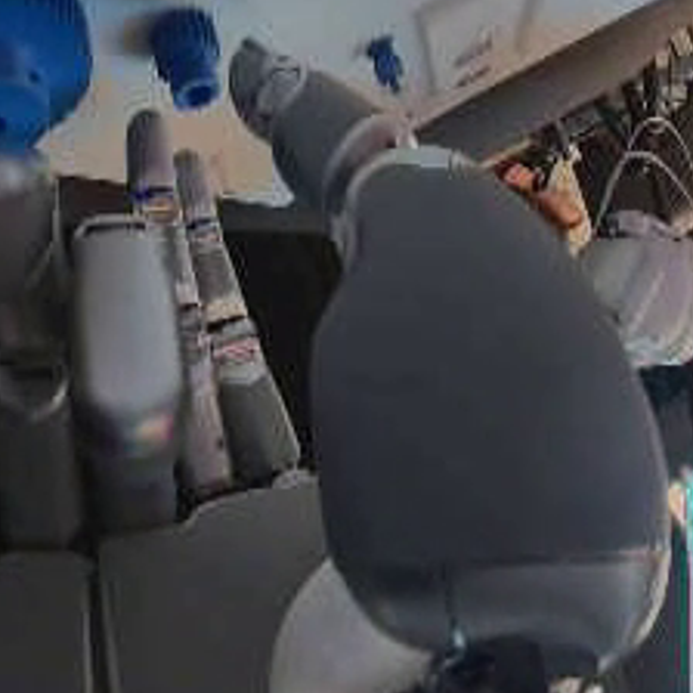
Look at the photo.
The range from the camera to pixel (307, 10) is 12.0 cm.
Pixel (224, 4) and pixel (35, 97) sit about 6.3 cm from each other.
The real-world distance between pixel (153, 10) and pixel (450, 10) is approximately 12.5 cm.
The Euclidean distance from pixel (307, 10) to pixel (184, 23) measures 4.3 cm.
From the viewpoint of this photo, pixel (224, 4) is 10.7 cm away.
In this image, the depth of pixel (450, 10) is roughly 15.3 cm.
